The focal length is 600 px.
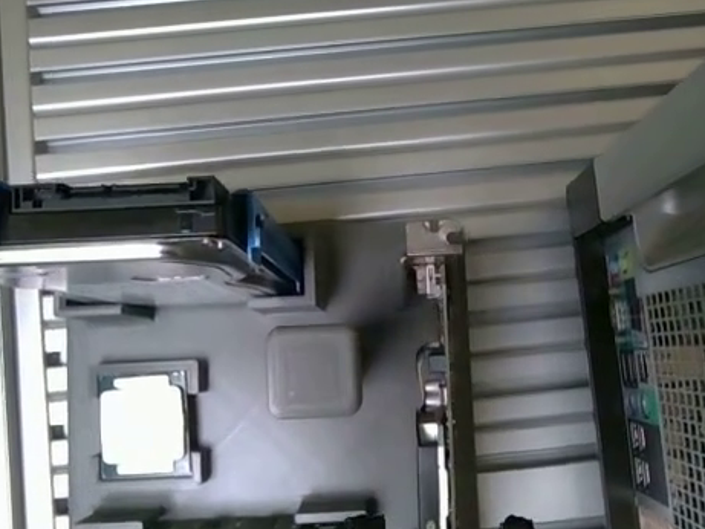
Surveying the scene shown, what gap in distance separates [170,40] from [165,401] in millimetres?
206

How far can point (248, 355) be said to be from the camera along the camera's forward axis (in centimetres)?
32.7

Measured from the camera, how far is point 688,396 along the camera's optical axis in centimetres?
23.6

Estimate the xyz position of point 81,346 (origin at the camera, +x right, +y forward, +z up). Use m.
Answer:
(-0.147, 0.333, -0.045)

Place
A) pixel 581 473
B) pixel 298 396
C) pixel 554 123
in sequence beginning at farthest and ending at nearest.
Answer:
pixel 554 123 > pixel 581 473 > pixel 298 396

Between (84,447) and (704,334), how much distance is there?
0.304 metres

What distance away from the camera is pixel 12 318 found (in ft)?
1.140

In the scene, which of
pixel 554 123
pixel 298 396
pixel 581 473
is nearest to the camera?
pixel 298 396

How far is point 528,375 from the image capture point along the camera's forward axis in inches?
12.73

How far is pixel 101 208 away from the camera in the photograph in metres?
0.187

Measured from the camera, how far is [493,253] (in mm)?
334

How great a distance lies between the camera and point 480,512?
12.37 inches

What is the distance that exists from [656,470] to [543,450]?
0.062m

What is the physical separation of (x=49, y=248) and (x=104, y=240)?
0.017 metres

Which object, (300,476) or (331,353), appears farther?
(300,476)

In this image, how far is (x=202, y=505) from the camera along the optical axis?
31.7cm

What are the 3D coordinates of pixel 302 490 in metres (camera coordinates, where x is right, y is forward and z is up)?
(-0.027, 0.316, -0.121)

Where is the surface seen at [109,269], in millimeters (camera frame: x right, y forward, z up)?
(-81, 207, -2)

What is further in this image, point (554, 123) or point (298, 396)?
point (554, 123)

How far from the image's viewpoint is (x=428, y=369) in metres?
0.254

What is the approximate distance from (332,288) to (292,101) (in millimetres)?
110

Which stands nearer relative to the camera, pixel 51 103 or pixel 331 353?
pixel 331 353

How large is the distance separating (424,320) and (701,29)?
0.236 meters
